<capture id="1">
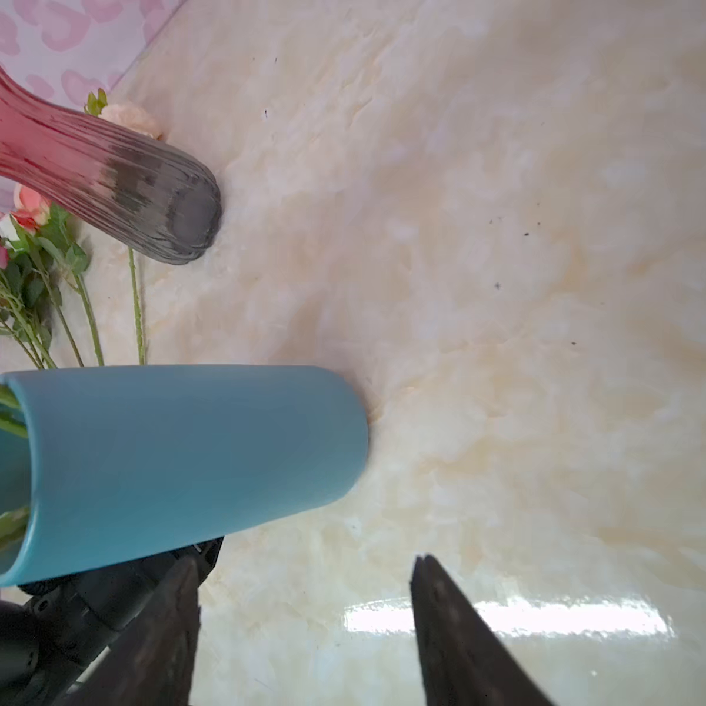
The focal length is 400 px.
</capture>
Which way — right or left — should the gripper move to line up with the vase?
left
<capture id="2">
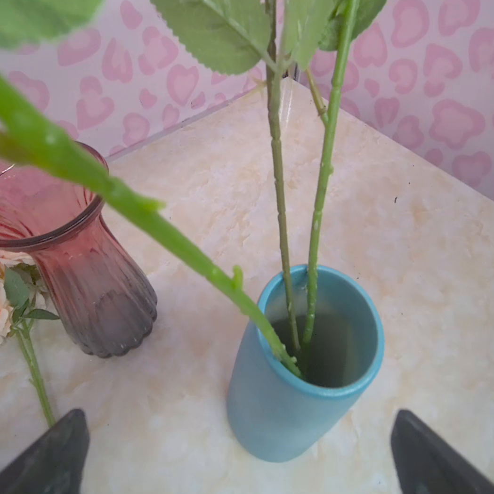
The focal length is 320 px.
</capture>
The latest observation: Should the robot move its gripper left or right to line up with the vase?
left
